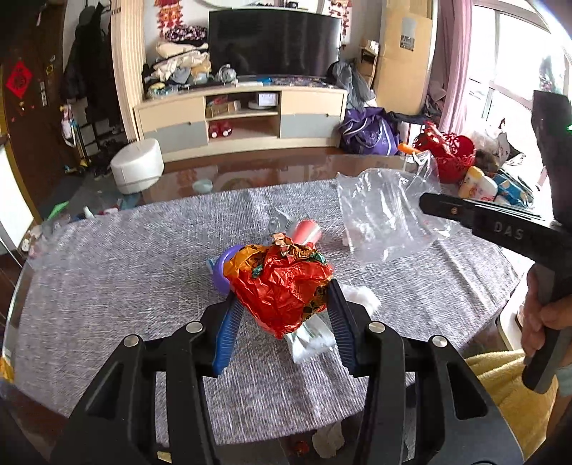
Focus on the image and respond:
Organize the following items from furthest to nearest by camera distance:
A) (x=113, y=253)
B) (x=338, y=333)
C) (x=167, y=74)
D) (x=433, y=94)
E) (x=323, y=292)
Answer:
(x=433, y=94) > (x=167, y=74) > (x=113, y=253) > (x=323, y=292) > (x=338, y=333)

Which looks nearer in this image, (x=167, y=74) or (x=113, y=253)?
(x=113, y=253)

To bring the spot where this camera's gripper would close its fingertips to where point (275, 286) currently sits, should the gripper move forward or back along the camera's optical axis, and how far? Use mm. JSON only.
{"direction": "back", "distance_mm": 19}

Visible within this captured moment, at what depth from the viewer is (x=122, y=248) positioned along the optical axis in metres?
0.290

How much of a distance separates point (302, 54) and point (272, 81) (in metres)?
0.403

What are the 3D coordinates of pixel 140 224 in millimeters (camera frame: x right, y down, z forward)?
(-261, -11, 332)

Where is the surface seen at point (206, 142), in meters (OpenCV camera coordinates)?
(-0.543, -0.601, 1.349)

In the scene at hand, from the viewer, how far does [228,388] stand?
171 millimetres

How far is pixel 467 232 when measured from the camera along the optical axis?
360mm

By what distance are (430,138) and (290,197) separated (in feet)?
1.468

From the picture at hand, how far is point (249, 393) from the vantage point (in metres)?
0.170

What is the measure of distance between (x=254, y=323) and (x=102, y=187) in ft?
5.059

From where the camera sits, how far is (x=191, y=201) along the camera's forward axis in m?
0.385

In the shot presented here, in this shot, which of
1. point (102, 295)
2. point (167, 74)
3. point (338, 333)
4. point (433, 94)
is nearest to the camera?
point (338, 333)

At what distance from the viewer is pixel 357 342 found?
6.9 centimetres

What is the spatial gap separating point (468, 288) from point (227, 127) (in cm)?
159.9

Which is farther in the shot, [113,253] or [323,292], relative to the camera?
[113,253]

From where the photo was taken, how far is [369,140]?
141.5 centimetres

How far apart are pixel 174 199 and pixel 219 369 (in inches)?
16.20

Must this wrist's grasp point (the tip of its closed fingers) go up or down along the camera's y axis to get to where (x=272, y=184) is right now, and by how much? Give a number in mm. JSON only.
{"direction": "up", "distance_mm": 130}

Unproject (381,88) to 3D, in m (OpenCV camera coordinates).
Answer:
(0.808, -1.209, 1.467)

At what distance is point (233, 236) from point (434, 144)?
56.5 centimetres

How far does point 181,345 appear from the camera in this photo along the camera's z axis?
6.4 centimetres

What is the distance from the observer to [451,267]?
0.953 feet

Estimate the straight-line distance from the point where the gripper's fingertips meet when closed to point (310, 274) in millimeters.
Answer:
25

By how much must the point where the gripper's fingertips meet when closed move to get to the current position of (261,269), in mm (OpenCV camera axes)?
(-13, -14, -16)

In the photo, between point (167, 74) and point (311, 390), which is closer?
point (311, 390)
